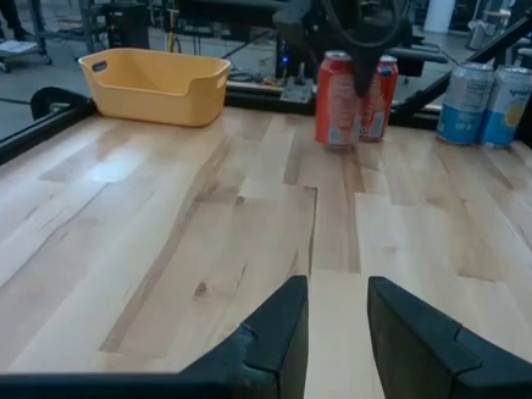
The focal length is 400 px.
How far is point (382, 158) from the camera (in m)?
0.57
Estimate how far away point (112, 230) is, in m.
0.36
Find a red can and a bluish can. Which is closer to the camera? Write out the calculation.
Red can: pixel (337, 104), depth ≈ 53.0 cm
Bluish can: pixel (469, 87), depth ≈ 61.4 cm
Depths: 53.0 < 61.4
Closer to the camera: red can
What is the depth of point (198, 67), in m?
0.69
